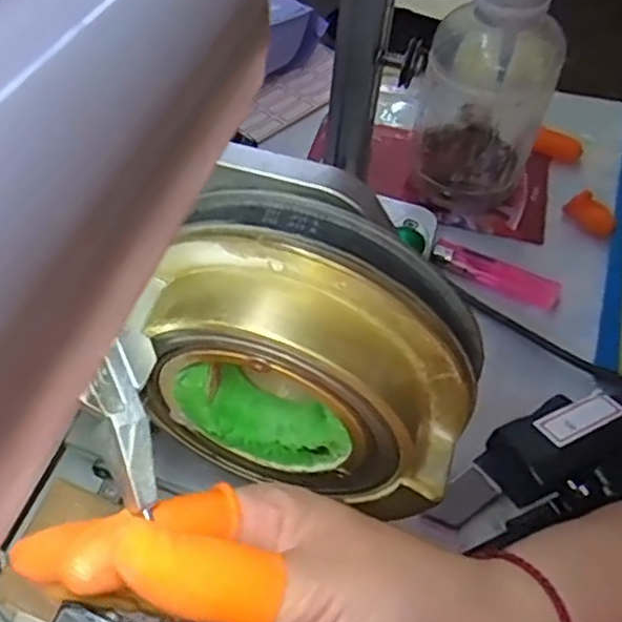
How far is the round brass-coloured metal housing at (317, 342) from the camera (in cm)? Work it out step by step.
Endpoints: (153, 300), (476, 397)
Physical span ≈ 10.6 cm
Span in pixels = √((476 − 153)² + (397 − 300)²) = 337 px
Focal length ≈ 700 px
Depth = focal length × physical span ÷ span in pixels = 700 × 10.6 ÷ 337 = 22.0 cm
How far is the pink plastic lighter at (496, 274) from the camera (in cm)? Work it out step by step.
Endpoints: (434, 250), (559, 301)
Physical span ≈ 8.5 cm
Span in pixels = √((559 − 434)² + (301 − 250)²) = 135 px
Depth = focal length × physical span ÷ span in pixels = 700 × 8.5 ÷ 135 = 44.1 cm
